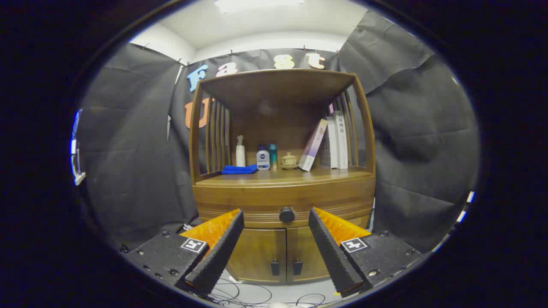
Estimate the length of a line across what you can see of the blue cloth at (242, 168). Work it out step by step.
True size ≈ 14.8 cm
Edge pixels: (222, 170), (257, 168)
Apparent size = sqrt((257 - 222)^2 + (170 - 168)^2) = 35 px
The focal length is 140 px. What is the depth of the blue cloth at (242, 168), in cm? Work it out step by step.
Depth = focal length * true size / apparent size = 140 * 14.8 / 35 = 59.2 cm
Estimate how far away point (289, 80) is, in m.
0.41
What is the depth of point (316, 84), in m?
0.44
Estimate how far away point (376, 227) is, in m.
0.66
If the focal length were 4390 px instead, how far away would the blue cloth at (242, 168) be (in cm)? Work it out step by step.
Depth = focal length * true size / apparent size = 4390 * 14.8 / 35 = 1856.3 cm
